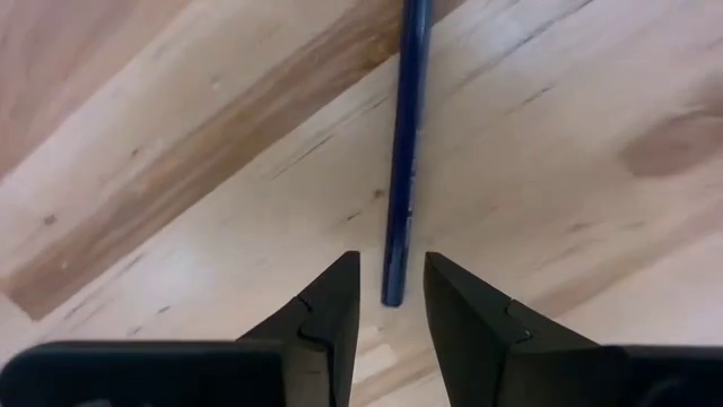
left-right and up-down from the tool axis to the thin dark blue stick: 0.2 cm right, 5.7 cm up
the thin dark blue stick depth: 9.8 cm
